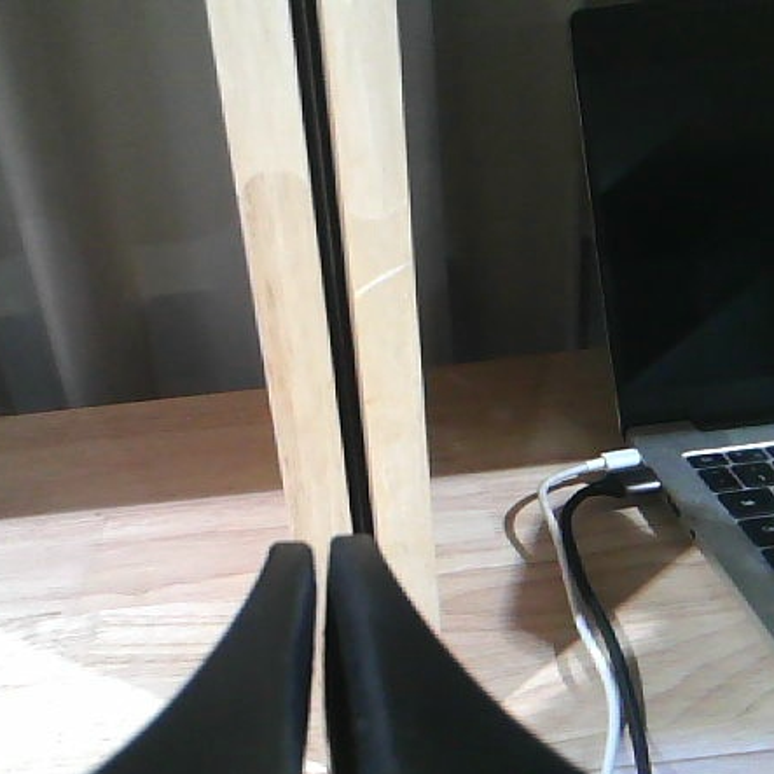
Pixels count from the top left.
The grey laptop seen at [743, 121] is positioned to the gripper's right.
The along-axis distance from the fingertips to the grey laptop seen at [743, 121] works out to 34.5 centimeters.
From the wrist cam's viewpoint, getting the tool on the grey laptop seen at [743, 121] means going up.
